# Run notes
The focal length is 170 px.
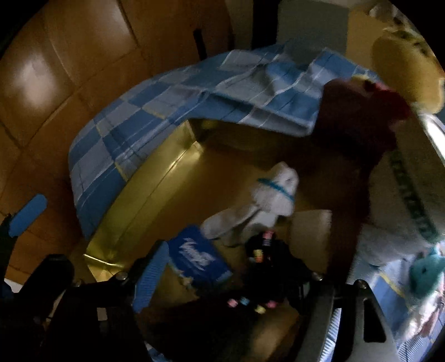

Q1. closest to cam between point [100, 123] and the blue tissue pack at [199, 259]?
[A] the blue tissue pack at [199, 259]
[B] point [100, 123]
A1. A

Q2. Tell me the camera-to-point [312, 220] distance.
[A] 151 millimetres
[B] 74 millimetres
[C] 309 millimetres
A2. A

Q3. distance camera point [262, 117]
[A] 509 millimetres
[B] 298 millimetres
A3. B

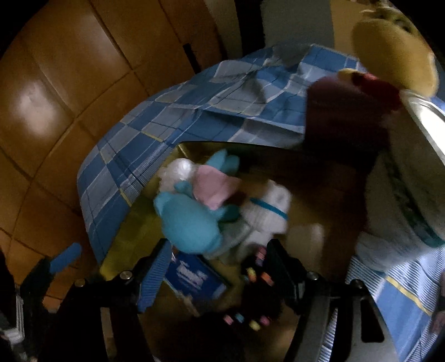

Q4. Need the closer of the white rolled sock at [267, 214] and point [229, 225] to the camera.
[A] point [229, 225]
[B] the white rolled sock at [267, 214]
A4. B

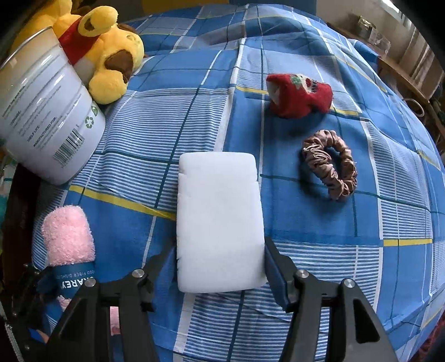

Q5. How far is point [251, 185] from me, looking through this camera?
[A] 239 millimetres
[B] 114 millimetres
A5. B

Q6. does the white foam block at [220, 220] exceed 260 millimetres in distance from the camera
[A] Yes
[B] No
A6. B

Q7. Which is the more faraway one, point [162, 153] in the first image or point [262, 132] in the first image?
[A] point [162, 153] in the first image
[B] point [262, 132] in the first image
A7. A

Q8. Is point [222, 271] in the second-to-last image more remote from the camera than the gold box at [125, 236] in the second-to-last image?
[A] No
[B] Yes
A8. A

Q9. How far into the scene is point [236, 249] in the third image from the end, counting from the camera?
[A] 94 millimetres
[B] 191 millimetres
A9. B

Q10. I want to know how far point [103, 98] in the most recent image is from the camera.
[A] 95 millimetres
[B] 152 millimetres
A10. B

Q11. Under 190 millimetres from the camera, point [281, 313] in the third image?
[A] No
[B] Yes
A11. B

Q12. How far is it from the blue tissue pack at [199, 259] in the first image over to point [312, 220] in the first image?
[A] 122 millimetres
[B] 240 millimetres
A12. A

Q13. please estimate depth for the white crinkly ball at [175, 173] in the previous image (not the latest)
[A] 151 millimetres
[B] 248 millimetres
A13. B

